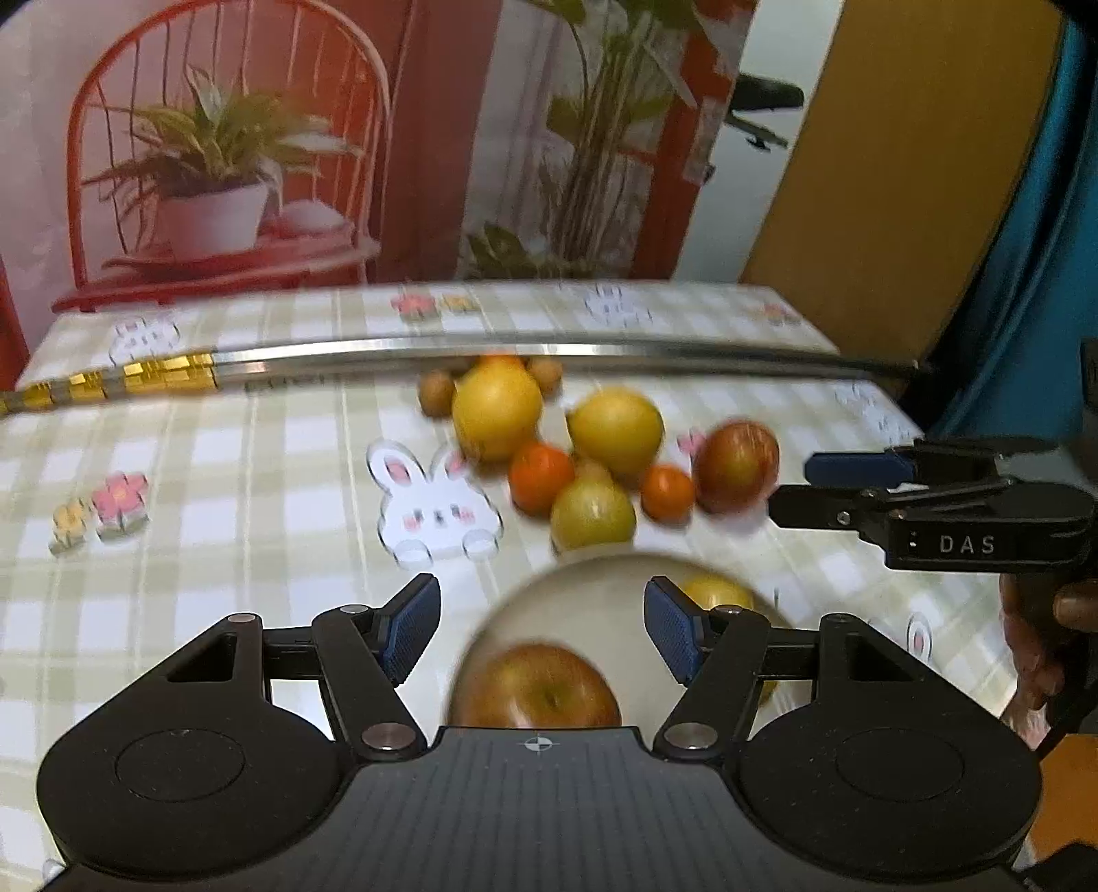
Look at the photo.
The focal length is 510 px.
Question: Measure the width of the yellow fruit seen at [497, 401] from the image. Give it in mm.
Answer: 54 mm.

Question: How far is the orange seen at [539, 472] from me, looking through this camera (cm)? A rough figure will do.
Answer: 29 cm.

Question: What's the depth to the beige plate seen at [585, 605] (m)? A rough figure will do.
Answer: 0.26 m.

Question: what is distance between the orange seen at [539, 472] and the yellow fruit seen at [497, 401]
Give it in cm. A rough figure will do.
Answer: 5 cm.

